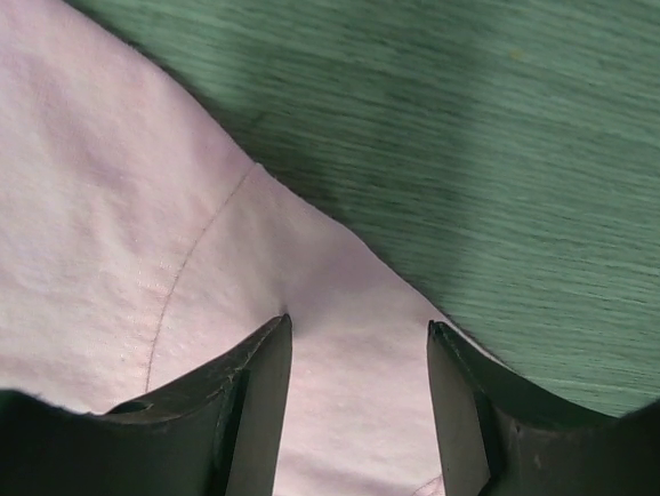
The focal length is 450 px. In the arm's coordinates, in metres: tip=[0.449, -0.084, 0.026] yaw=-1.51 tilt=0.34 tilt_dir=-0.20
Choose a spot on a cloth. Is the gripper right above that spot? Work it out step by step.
Cloth: at (151, 245)
Spot straight below the gripper: (357, 320)
Gap right in the image ≈ -0.061 m
Gap up in the image ≈ 0.031 m
Image right, in the arm's axes = (cos(yaw), sin(yaw)) = (cos(-1.51), sin(-1.51)) = (0.061, -0.998)
Image up, in the arm's axes = (-sin(yaw), cos(yaw)) = (0.998, 0.061)
Move = gap right * image right + gap up * image up = -0.061 * (0.061, -0.998) + 0.031 * (0.998, 0.061) = (0.027, 0.063) m
New position = tip + move = (0.449, -0.084) + (0.027, 0.063) = (0.476, -0.021) m
Distance to move = sqrt(0.027^2 + 0.063^2) = 0.069 m
Lined up (within 0.02 m)? 0.069 >= 0.02, so no
